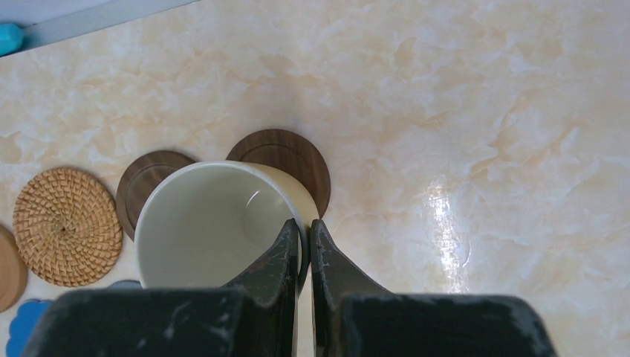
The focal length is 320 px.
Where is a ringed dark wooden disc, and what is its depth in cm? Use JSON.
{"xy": [274, 148], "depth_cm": 25.4}
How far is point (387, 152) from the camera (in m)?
0.248
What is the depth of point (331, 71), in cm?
24.8
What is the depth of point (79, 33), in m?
0.278
